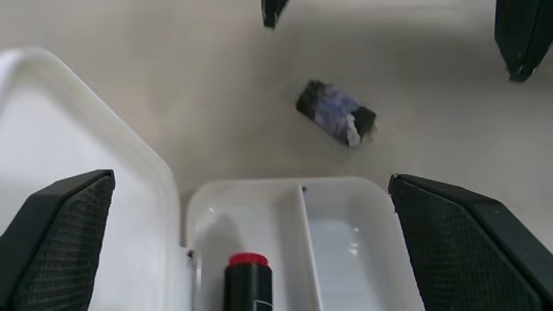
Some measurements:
depth from camera for the small dark grey clip
Answer:
approximately 20.7cm
Would the small dark grey clip make it through a 1cm-wide passage? Answer yes or no.
Answer:
no
What is the true length of the small dark grey clip, not its size in pixels?
Answer:
approximately 4.0cm
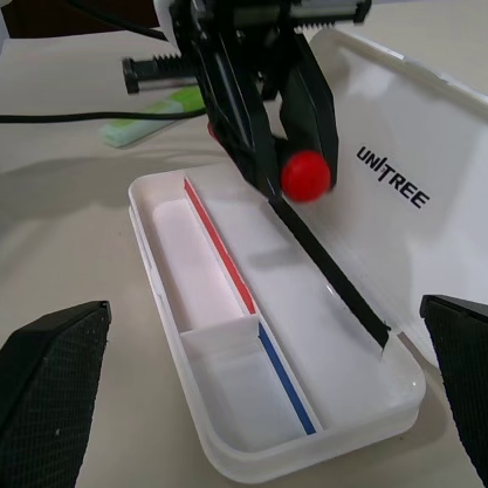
depth from camera for the short translucent lime-green highlighter
Answer:
approximately 36.0cm
